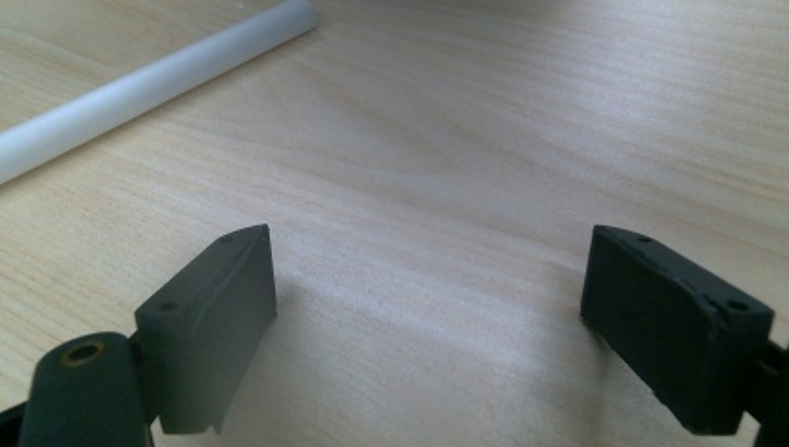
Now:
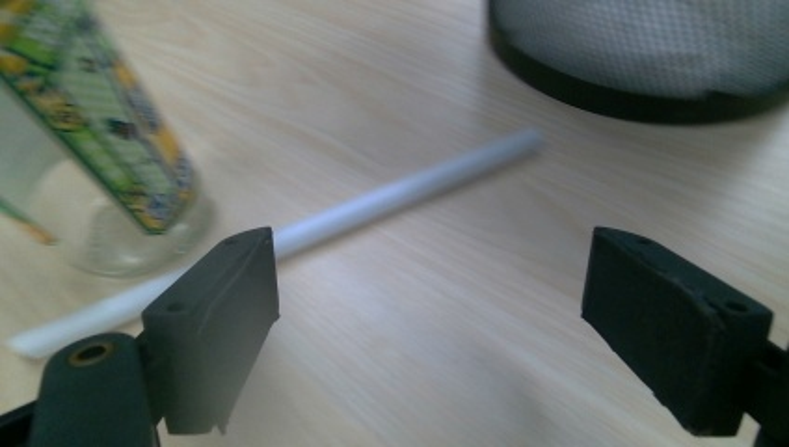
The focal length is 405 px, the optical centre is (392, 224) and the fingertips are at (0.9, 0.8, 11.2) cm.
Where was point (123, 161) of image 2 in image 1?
out of view
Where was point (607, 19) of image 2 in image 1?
out of view
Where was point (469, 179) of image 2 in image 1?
[227, 68]
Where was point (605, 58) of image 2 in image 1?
out of view
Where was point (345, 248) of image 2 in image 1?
[54, 181]
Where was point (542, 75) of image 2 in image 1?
out of view
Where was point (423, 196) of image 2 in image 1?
[164, 94]
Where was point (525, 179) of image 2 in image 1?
[299, 60]
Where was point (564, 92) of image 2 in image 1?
out of view
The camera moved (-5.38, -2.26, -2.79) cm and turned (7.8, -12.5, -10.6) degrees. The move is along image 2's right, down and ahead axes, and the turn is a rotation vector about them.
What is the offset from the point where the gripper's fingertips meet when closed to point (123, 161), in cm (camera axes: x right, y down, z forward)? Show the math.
Match in image 1: out of view, so can't triangulate
Depth ~ 14.4 cm
Right of the camera = (x - centre x) * depth / focal length = (123 - 392) * 14.4 / 405 = -9.6 cm
Down from the camera = (y - centre y) * depth / focal length = (161 - 224) * 14.4 / 405 = -2.2 cm
From the fingertips = (right, down, depth) - fingertips = (-9.6, -2.2, 14.4) - (0.9, 0.8, 11.2) = (-10.5, -3.0, 3.2) cm
Would the fingertips close on that exact spot? no
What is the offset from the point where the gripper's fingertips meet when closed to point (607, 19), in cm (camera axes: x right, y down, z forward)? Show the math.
Match in image 1: out of view, so can't triangulate
Depth ~ 18.1 cm
Right of the camera ~ 9.7 cm
Down from the camera ~ -9.3 cm
From the fingertips = (right, down, depth) - fingertips = (9.7, -9.3, 18.1) - (0.9, 0.8, 11.2) = (8.8, -10.1, 6.9) cm
Would the fingertips close on that exact spot? no
